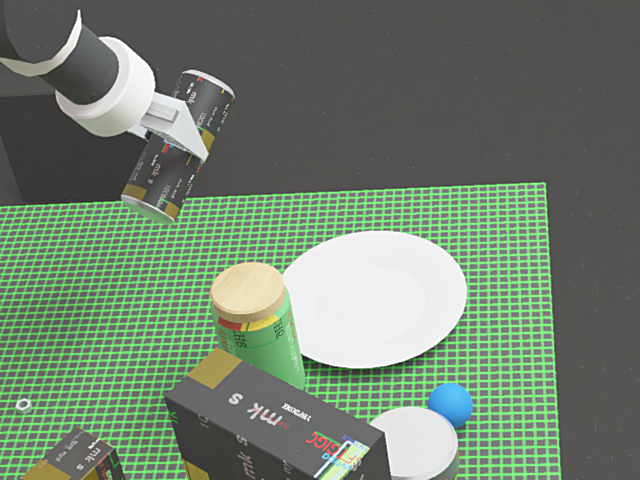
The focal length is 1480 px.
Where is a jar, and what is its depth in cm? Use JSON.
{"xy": [257, 320], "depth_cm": 126.9}
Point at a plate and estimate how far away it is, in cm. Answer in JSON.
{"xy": [373, 298], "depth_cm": 143.6}
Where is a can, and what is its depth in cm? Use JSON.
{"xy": [419, 444], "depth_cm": 125.2}
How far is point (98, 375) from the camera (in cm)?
141.0
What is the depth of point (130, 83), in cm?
119.1
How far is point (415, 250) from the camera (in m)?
1.47
